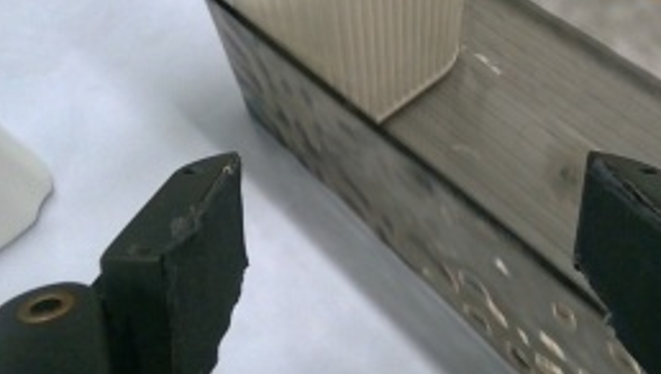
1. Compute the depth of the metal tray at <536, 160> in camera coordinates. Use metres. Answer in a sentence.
The distance from the camera to the metal tray at <536, 160> is 0.230 metres.
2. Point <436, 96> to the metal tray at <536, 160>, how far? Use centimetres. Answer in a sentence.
From point <436, 96> to the metal tray at <536, 160> it is 5.3 centimetres.
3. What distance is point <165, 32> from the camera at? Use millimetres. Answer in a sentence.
Seen from the camera, point <165, 32> lies at a depth of 294 millimetres.
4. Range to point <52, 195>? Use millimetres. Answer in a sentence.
Point <52, 195> lies at roughly 248 millimetres from the camera.
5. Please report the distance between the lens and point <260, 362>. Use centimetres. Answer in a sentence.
Looking through the camera, point <260, 362> is about 20.1 centimetres away.
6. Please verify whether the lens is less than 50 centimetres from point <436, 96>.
Yes
